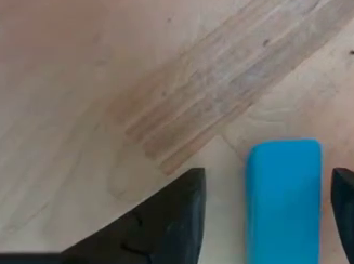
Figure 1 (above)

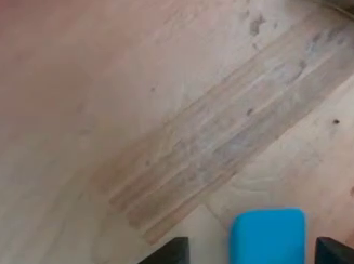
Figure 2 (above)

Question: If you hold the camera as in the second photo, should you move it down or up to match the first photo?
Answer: Down

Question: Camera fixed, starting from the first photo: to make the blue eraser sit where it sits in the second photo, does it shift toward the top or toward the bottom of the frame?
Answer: Toward the bottom

